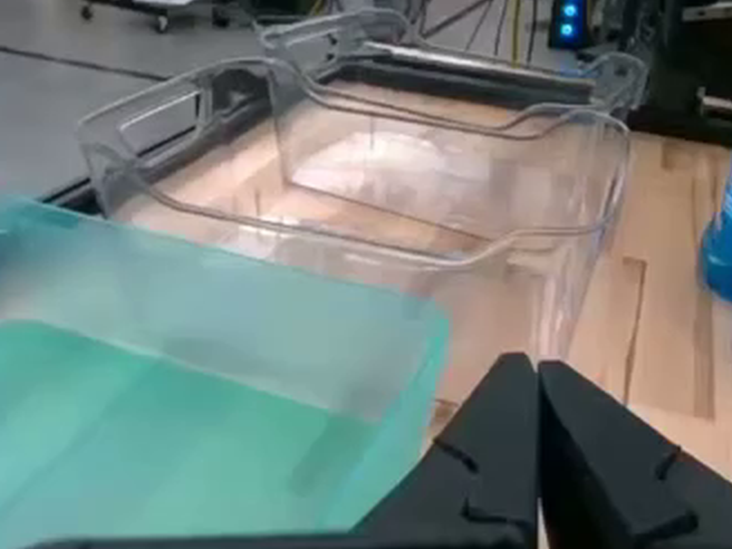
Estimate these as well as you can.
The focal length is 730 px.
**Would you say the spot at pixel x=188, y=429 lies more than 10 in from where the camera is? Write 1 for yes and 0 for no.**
1

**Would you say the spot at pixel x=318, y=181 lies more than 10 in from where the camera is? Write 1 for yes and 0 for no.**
1

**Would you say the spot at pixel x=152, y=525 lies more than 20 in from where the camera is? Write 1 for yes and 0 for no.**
0

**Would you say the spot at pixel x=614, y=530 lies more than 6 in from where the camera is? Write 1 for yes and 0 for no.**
0

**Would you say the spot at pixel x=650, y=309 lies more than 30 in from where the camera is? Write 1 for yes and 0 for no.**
0

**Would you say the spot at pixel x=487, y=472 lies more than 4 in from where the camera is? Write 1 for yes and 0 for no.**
0

